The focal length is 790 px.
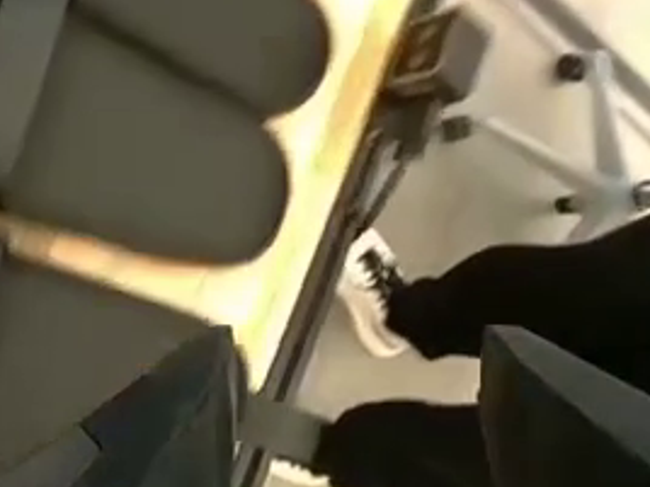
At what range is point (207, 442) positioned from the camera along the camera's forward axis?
8.2 centimetres

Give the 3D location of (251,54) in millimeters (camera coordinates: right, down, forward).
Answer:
(-36, -91, 376)

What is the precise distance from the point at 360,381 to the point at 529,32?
88.5 centimetres

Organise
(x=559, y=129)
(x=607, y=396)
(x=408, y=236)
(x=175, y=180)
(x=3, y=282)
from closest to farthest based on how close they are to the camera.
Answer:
(x=607, y=396)
(x=3, y=282)
(x=175, y=180)
(x=408, y=236)
(x=559, y=129)

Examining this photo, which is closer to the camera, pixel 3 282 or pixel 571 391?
pixel 571 391

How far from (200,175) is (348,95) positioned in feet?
0.387

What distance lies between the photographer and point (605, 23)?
1915 millimetres

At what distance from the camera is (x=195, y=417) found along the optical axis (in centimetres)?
7.7

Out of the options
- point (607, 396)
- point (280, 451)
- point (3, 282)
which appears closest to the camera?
point (607, 396)

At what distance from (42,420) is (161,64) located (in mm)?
164

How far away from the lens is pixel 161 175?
0.349 m

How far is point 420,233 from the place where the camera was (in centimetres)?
157.6

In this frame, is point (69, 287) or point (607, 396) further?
point (69, 287)

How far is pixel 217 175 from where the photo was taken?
0.363 m

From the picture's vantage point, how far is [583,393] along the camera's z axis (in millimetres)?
83

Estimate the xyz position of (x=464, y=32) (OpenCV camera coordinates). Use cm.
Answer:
(7.4, -11.3, 42.0)

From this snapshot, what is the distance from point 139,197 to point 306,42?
12.1 centimetres

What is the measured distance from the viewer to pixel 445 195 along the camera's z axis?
5.296 ft

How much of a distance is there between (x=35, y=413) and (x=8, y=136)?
111 millimetres

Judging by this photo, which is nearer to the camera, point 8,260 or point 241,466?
point 8,260

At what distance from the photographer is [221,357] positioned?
0.093 meters

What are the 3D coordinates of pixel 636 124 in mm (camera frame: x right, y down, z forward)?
(772, -297, 1978)
